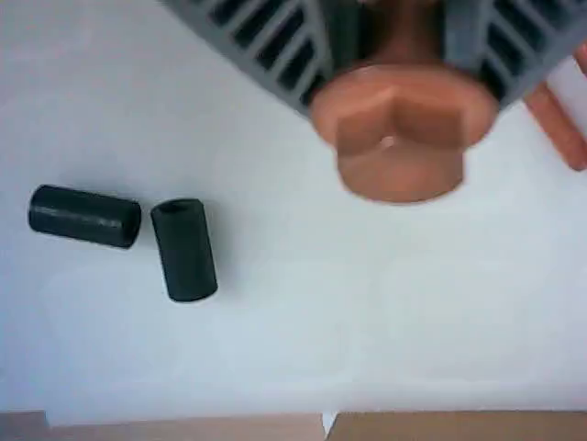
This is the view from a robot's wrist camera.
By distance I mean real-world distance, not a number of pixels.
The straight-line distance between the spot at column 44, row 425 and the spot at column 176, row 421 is 6.6 cm.
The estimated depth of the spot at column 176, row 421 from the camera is 22.8 cm.
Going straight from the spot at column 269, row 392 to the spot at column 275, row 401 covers 0.6 cm.
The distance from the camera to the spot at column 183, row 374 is 23.7 cm.
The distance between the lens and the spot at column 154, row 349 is 23.9 cm.
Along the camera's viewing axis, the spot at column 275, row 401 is 24.3 cm out.
